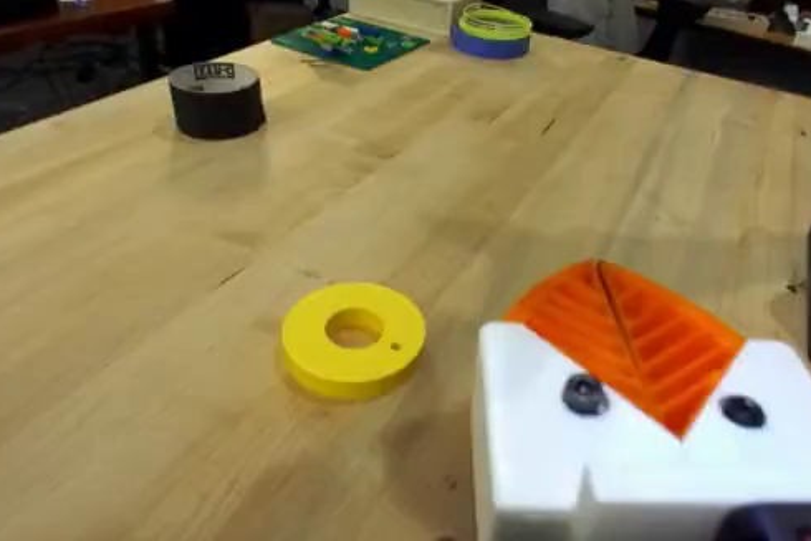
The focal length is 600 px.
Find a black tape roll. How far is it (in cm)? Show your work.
Position in the image: (215, 88)
Opposite edges: (174, 106), (261, 93)
Apparent size = √((261 − 174)² + (106 − 93)²) = 88 px
True size ≈ 8.0 cm
Distance from the camera = focal length × true size / apparent size = 600 × 8.0 / 88 = 54.5 cm
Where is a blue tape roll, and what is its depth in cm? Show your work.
Position in the image: (492, 50)
Opposite edges: (451, 38), (527, 51)
Apparent size = √((527 − 451)² + (51 − 38)²) = 77 px
True size ≈ 11.2 cm
Distance from the camera = focal length × true size / apparent size = 600 × 11.2 / 77 = 87.3 cm
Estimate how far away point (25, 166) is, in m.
0.51
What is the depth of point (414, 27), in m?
0.91
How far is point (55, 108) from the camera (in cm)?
240.0
